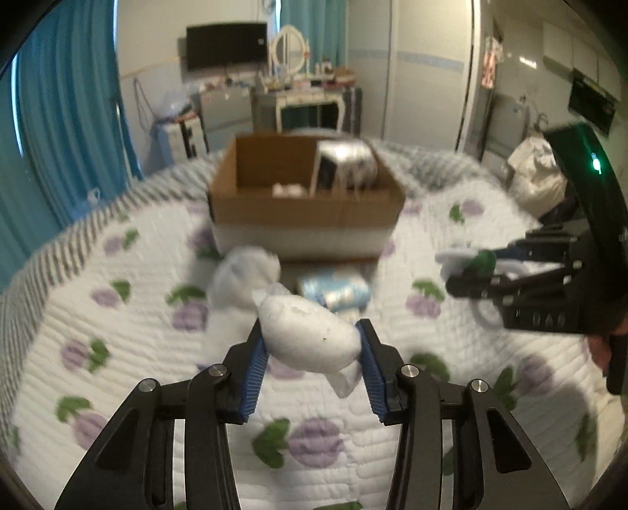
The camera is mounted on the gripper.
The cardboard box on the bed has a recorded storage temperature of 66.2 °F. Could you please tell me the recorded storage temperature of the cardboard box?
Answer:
The recorded storage temperature of the cardboard box is 66.2 °F.
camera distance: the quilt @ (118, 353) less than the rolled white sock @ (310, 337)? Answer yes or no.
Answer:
No
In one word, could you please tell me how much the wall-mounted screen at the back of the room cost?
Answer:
Unknown
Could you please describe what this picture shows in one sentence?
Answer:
A gripper holds a white bundle of fabric above a floral quilt on a bed, with an open box and a second black gripper device nearby in a bedroom.
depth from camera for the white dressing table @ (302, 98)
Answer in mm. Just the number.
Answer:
1693
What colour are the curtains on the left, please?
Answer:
The curtains are blue.
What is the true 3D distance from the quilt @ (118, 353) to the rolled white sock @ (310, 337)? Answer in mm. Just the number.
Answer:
241
